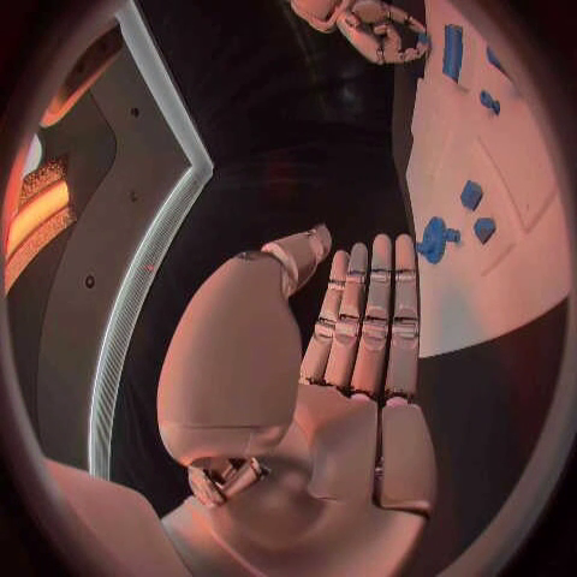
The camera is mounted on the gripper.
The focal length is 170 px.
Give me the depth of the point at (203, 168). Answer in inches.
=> Roughly 60.4 inches.
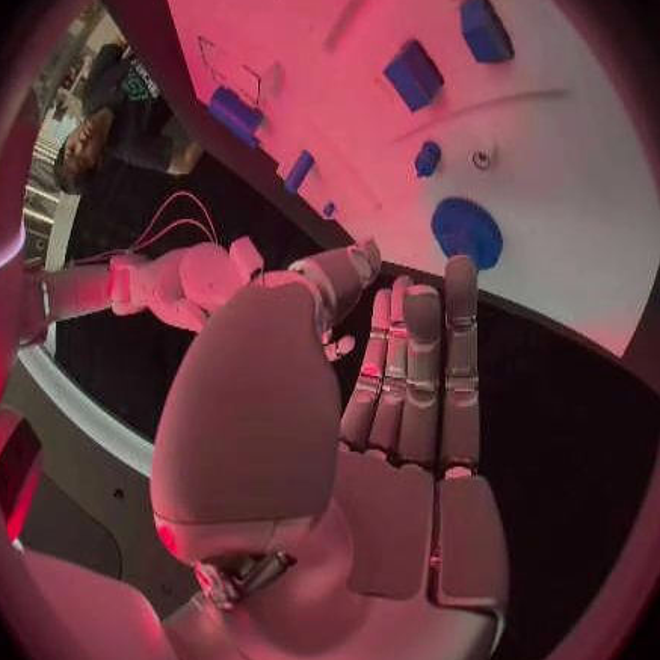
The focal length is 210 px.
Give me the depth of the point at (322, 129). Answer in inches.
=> Roughly 5.7 inches.
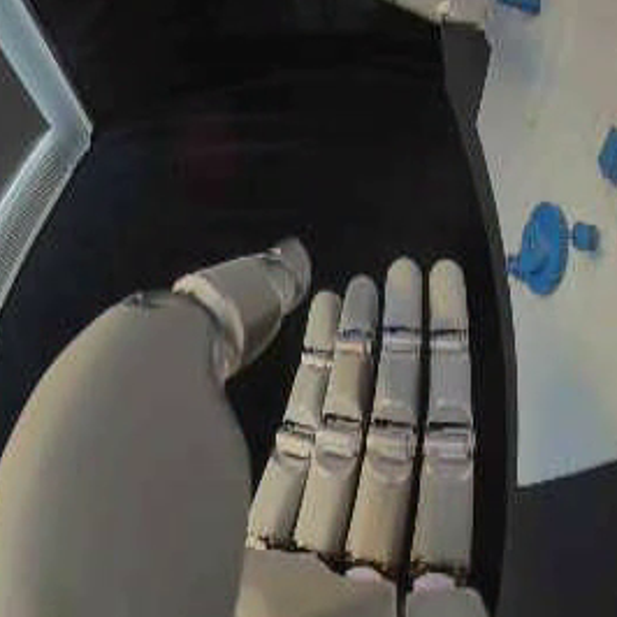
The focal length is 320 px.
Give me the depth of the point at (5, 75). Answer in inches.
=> Roughly 40.7 inches.
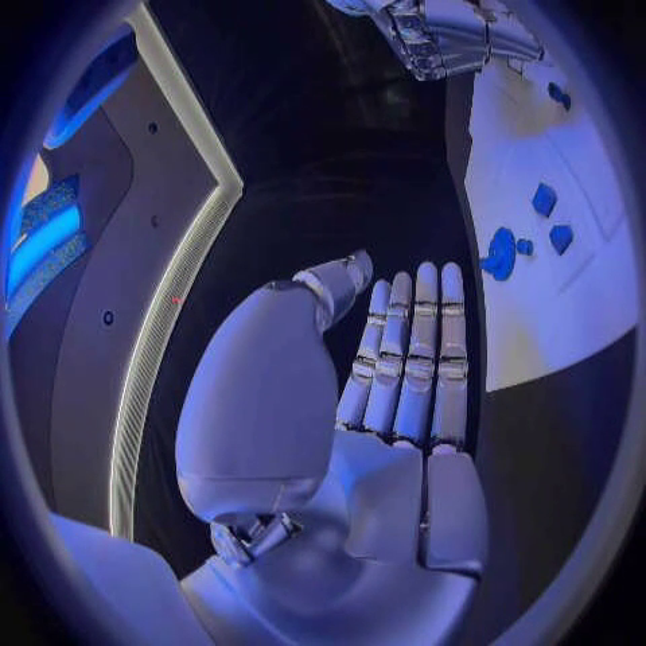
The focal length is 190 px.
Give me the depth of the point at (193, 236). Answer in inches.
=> Roughly 50.8 inches.
